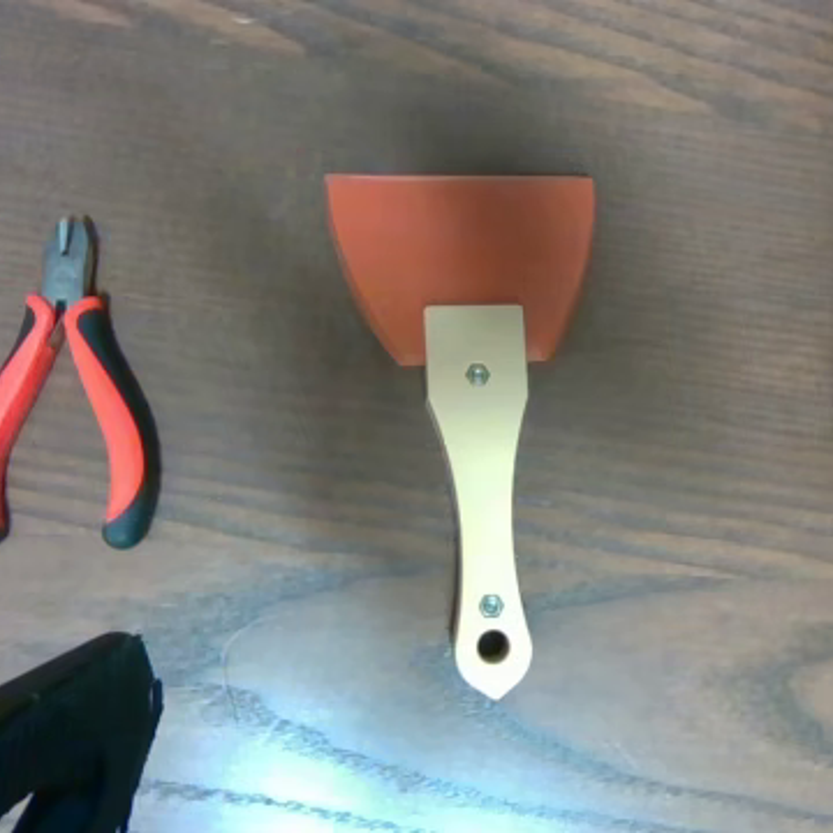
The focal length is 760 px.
Q: How far left or right of the fingertips is the pliers at 68,301 in mm? No need to be exact.
A: left 147 mm
Q: What would it take, sideways and vertically, for the arm to point at the orange-bladed scraper at 463,246 in mm? No need to be exact.
A: left 21 mm / up 10 mm
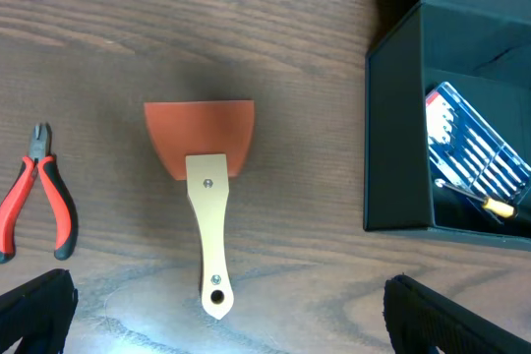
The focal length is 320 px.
Q: How far left or right of the fingertips is the orange-bladed scraper at 200,131 in mm? No need to be exact.
A: left 27 mm
Q: What would it take, sideways and vertically, for the arm to point at the box at 468,43 in mm? No need to be exact.
A: right 216 mm / up 55 mm
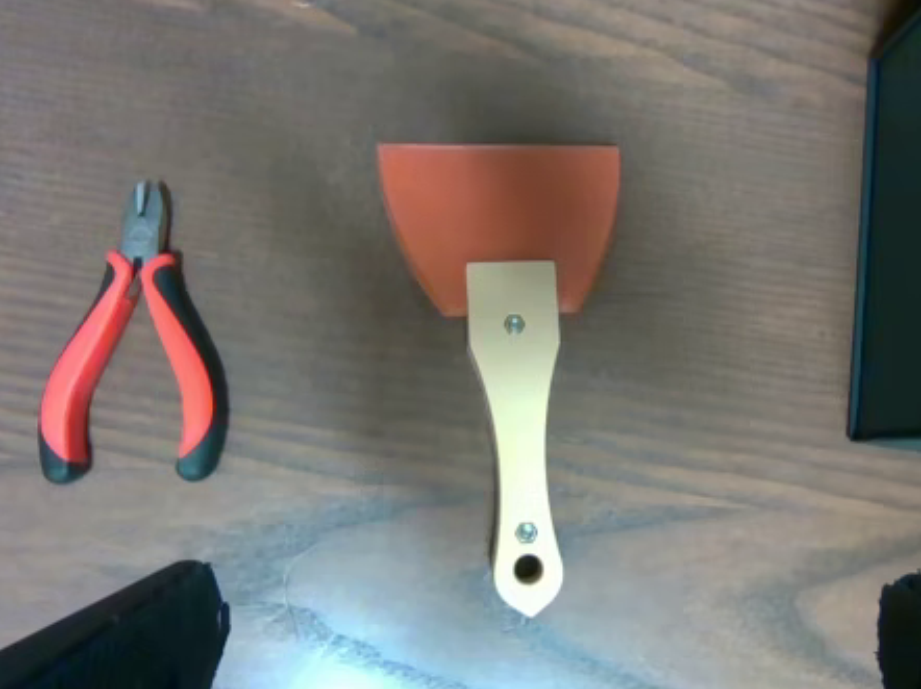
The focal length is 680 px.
Q: How far left or right of the fingertips is the pliers at 140,263 in mm? No need to be exact.
A: left 148 mm
Q: What would it take, sideways and vertically, for the arm to point at the orange-bladed scraper at 501,209 in mm? No need to be exact.
A: left 21 mm / up 12 mm
